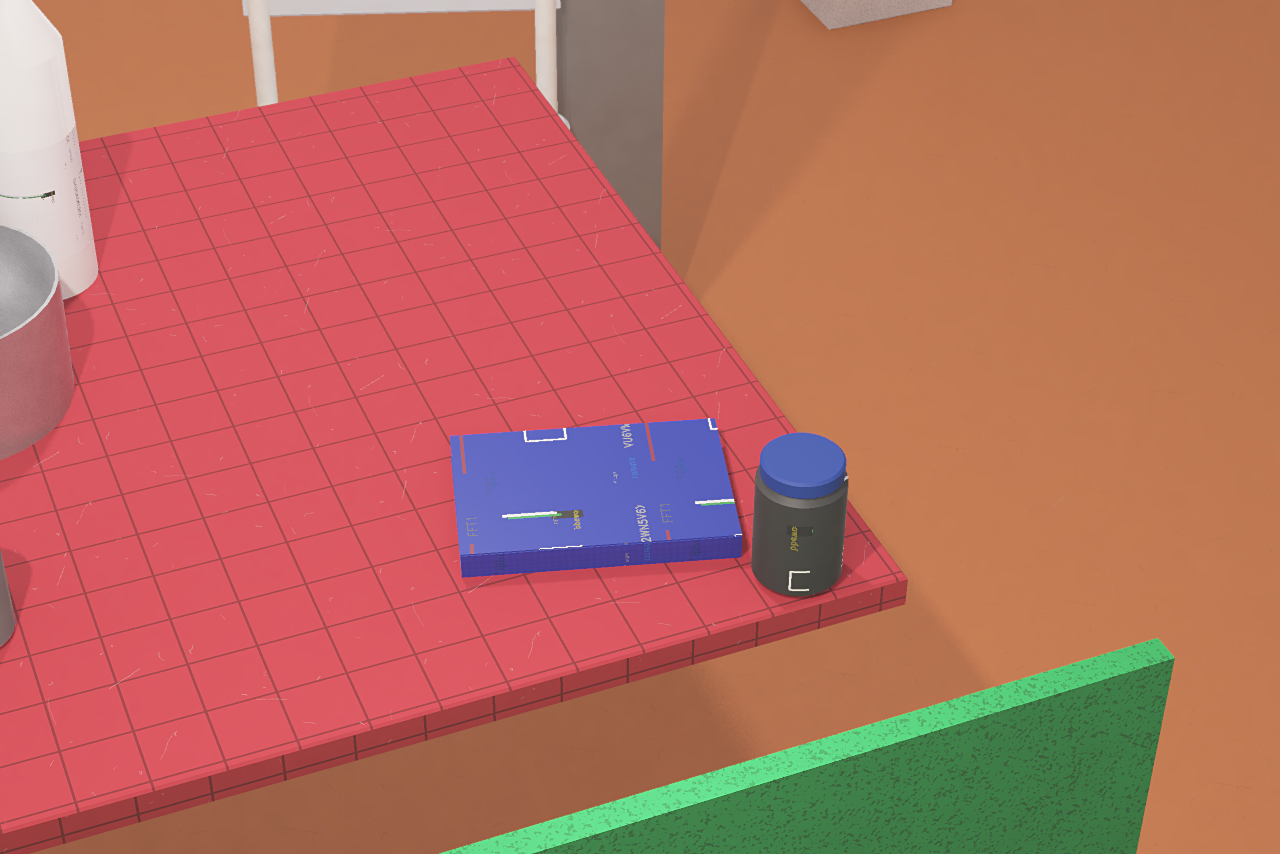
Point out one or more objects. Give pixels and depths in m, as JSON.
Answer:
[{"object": "book", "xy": [592, 498], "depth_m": 1.893}]

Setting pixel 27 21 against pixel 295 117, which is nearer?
pixel 27 21

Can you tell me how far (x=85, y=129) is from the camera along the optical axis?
4170 mm

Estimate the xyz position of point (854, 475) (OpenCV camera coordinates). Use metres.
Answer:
(0.306, 0.069, 3.441)

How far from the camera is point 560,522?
1870mm

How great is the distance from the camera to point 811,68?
435.7cm

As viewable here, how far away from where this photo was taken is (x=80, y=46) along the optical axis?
4.399m

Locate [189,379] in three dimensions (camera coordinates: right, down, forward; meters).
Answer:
(-0.382, -0.040, 2.048)

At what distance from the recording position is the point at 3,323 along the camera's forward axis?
2.088 m

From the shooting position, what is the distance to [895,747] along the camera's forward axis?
1.461 meters

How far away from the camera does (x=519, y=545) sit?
6.063 ft

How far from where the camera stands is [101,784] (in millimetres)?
1679

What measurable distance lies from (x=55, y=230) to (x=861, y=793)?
97.7 cm

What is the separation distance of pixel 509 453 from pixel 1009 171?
2.315m

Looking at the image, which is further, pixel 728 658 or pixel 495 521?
pixel 728 658

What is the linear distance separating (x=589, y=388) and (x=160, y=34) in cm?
262.8

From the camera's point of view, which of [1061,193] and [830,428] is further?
[1061,193]

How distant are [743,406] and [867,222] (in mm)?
1981
